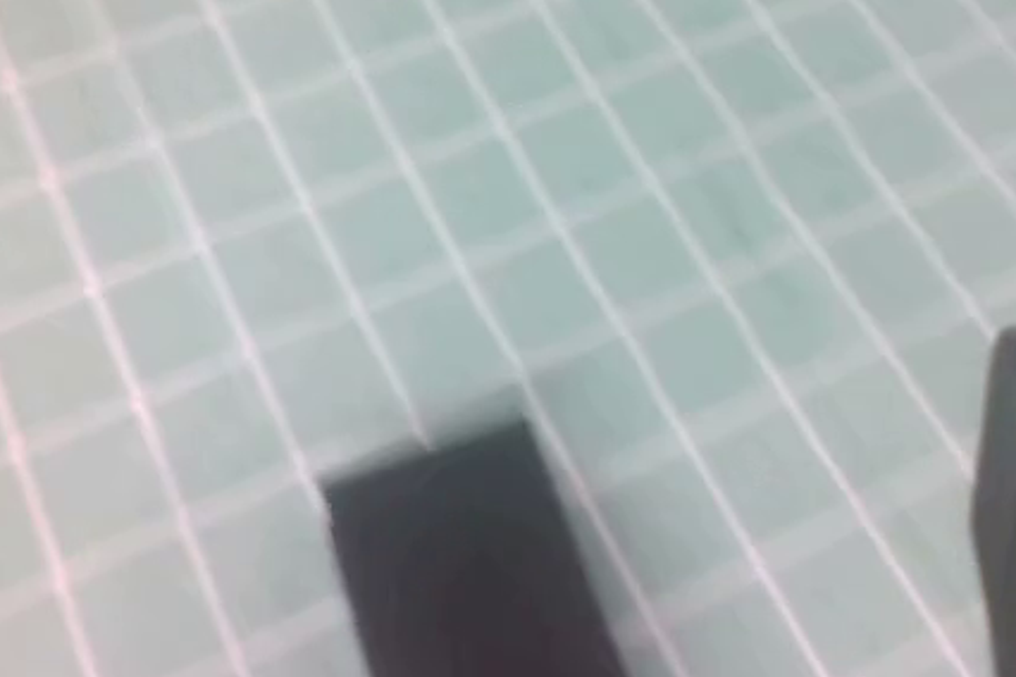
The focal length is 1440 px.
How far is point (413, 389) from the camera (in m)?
0.512
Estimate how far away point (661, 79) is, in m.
0.583
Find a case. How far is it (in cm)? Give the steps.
Location: (475, 589)
Edges: (358, 639), (586, 563)
Size in the image = √((586 − 358)² + (639 − 563)²) = 240 px
Real size ≈ 7.1 cm
Depth = focal length × real size / size in the image = 1440 × 7.1 / 240 = 42.6 cm
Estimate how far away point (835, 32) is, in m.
0.599
